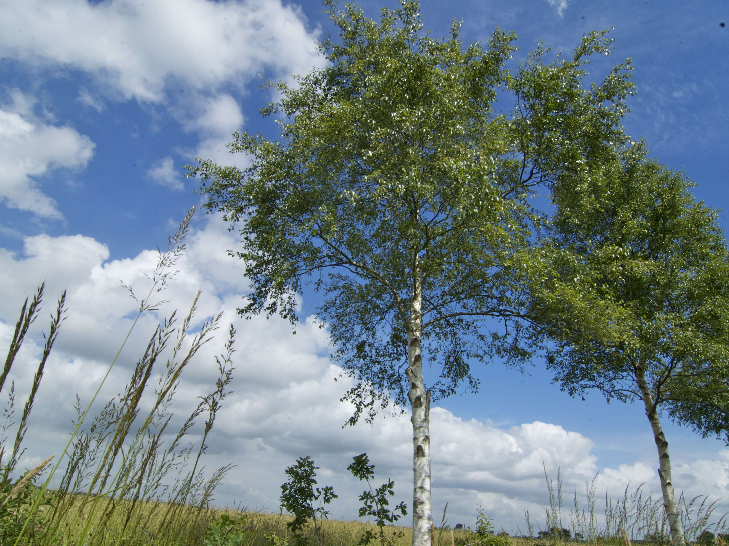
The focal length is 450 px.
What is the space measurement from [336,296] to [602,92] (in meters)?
11.1

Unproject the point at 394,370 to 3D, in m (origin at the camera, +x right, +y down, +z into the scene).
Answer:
(0.98, 3.17, 14.43)

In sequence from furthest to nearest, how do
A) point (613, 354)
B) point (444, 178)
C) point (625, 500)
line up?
1. point (613, 354)
2. point (444, 178)
3. point (625, 500)

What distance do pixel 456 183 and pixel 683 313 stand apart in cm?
1069

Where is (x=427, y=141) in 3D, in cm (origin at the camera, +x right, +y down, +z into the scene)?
(177, -368, 1241)

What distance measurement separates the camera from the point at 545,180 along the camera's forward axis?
566 inches

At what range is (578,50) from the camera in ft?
47.0

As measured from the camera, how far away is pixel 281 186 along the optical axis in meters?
13.5

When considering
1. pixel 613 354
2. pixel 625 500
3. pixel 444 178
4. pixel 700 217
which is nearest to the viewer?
pixel 625 500

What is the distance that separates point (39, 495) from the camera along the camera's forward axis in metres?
2.21

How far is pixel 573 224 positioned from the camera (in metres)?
17.5

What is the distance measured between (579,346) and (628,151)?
11.1 metres

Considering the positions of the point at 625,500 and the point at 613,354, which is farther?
the point at 613,354

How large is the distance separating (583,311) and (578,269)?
1929 millimetres

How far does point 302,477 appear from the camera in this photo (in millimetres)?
9729

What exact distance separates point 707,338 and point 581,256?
614 centimetres

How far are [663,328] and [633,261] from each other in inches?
93.3

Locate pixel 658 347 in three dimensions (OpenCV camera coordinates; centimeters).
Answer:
(970, 245, 1430)

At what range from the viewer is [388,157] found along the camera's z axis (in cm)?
1218

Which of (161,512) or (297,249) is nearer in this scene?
(161,512)

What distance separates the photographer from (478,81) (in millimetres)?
14318

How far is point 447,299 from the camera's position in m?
13.3

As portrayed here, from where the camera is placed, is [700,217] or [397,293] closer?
[397,293]
